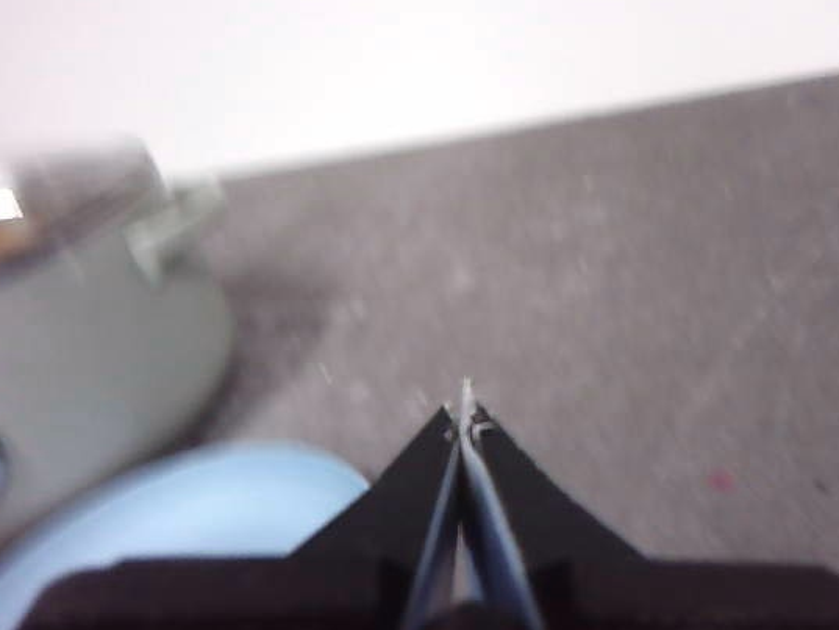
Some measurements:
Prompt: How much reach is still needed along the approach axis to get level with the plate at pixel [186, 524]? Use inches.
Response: Approximately 5.9 in.

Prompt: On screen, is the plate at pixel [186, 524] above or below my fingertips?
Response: Below.

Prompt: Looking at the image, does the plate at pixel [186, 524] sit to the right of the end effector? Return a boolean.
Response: false

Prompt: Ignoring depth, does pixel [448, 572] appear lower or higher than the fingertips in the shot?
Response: Lower.

